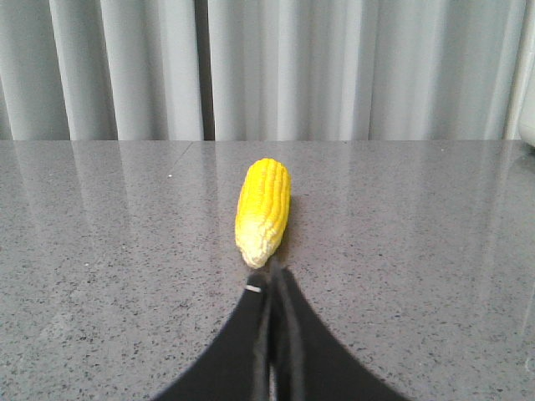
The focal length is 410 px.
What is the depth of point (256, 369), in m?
0.069
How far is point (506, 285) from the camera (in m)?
0.307
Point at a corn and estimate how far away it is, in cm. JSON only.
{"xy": [263, 210], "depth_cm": 33.9}
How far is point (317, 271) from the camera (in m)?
0.326
